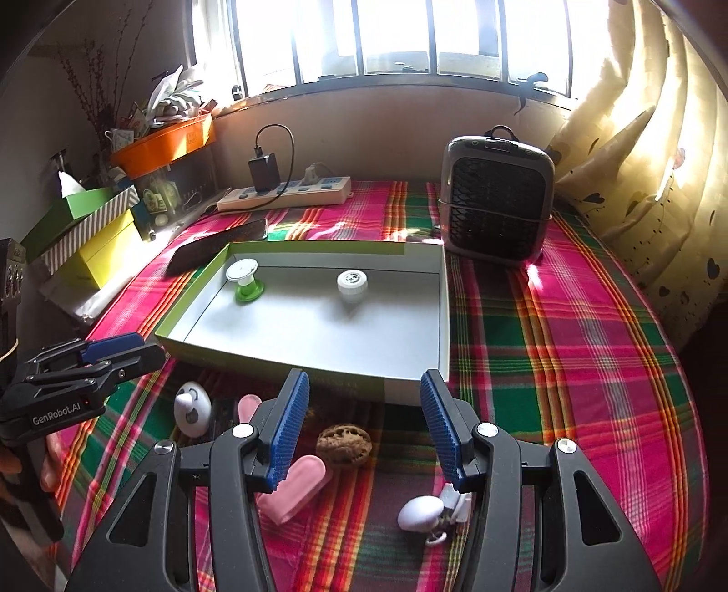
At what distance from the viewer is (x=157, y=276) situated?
33.8 cm

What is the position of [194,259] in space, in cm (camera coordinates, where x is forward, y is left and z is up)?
(33.4, 22.9, 6.4)

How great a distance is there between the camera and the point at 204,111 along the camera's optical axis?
45.0 centimetres

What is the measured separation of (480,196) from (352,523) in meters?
0.282

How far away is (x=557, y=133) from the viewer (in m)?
0.330

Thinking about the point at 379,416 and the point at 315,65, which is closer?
the point at 379,416

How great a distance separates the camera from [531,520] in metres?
0.108

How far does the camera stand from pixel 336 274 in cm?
28.6

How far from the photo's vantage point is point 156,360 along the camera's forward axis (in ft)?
0.493

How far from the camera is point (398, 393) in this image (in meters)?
0.167

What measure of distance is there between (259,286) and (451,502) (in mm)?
258

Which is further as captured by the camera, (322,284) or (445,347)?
(322,284)

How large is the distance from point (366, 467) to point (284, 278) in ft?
0.686

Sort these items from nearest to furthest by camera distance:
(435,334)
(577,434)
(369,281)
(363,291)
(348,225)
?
1. (577,434)
2. (435,334)
3. (363,291)
4. (369,281)
5. (348,225)

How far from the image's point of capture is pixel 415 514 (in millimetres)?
111

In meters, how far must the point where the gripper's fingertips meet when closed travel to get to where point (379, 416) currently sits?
0.060

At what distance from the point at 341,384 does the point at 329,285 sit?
0.417ft

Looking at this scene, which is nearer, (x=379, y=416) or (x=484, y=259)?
(x=379, y=416)

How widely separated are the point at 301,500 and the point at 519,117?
2.001ft

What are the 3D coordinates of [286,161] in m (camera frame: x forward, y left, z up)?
(0.557, 0.169, 0.325)

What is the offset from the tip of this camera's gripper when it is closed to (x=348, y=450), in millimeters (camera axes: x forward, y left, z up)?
(8, 8, -41)

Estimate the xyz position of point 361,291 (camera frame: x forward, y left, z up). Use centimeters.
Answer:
(24.8, 0.1, 1.3)

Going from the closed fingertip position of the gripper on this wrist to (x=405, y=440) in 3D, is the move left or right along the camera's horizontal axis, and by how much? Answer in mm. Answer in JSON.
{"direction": "right", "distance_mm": 26}

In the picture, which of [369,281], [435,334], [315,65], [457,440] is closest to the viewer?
[457,440]

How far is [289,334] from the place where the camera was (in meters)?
0.235

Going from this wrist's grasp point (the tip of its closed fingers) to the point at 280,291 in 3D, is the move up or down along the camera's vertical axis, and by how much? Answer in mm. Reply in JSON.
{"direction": "up", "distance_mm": 52}

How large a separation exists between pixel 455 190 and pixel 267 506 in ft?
0.964
